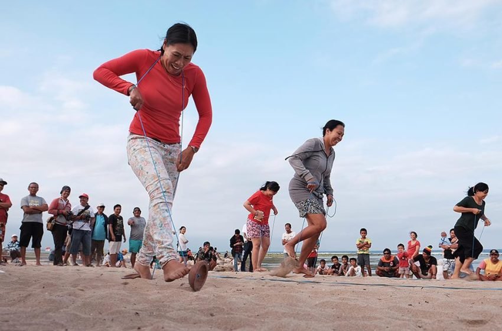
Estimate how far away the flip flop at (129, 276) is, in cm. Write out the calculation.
Endpoints: (121, 278), (140, 275)
Real size ≈ 18.0 cm
Apparent size = sqrt((140 - 121)^2 + (278 - 275)^2) = 19 px
Focal length ≈ 460 px
Depth = focal length * real size / apparent size = 460 * 18.0 / 19 = 435.8 cm
